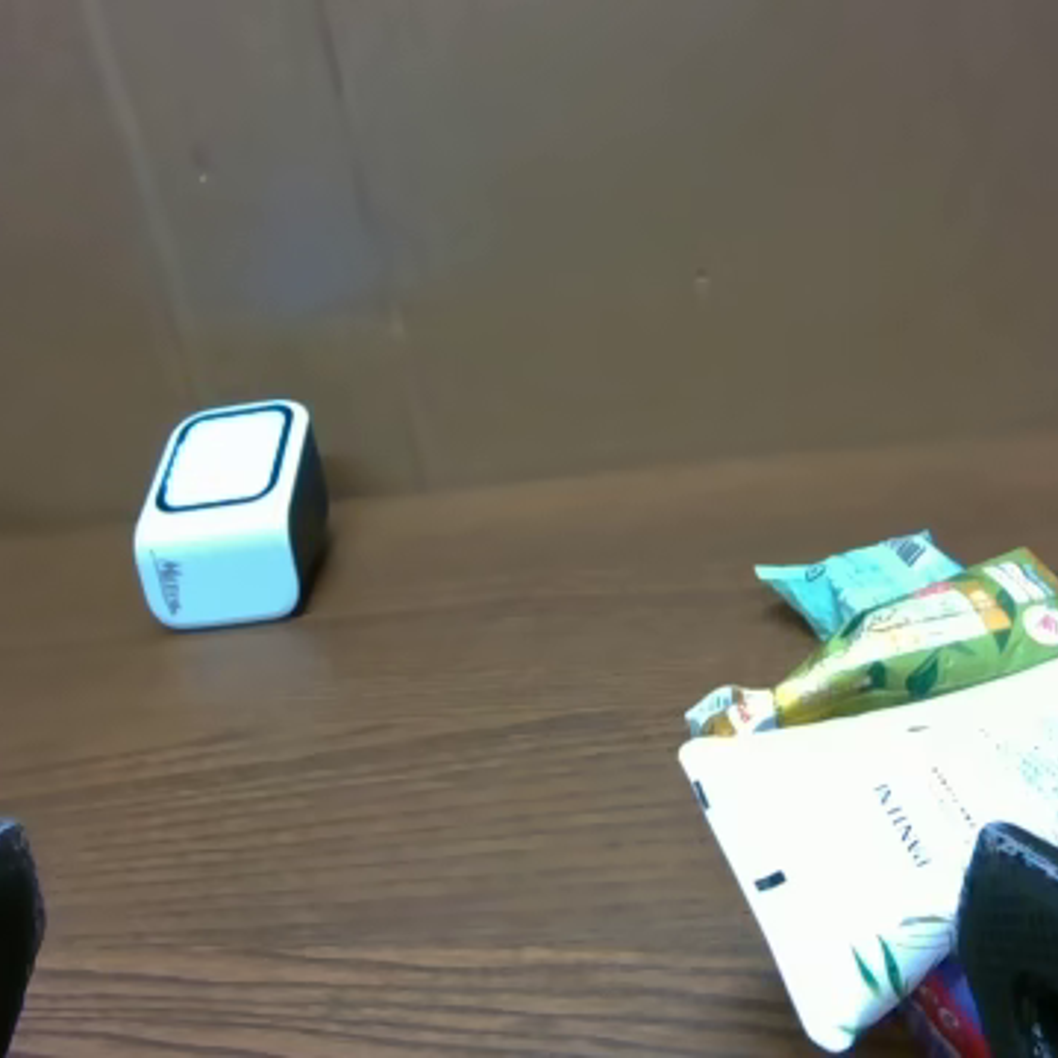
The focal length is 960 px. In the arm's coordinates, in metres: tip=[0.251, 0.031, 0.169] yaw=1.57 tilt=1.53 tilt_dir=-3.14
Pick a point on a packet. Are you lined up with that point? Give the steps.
Packet: pixel (871, 574)
Going straight down, the gripper lands: below the picture
Offset right in the picture ≈ 0.137 m
Offset up in the picture ≈ 0.289 m
Picture right, in the arm's axes = (cos(yaw), sin(yaw)) = (cos(1.57), sin(1.57)) = (0.001, 1.000)
Picture up, in the arm's axes = (-sin(yaw), cos(yaw)) = (-1.000, 0.001)
Move = offset right · picture right + offset up · picture up = 0.137 · (0.001, 1.000) + 0.289 · (-1.000, 0.001) = (-0.289, 0.137) m
Goal = tip + move = (0.251, 0.031) + (-0.289, 0.137) = (-0.038, 0.168) m
Length of the move = √((-0.289)² + 0.137²) = 0.320 m
Lined up (within 0.02 m)? 0.320 ≥ 0.02, so no
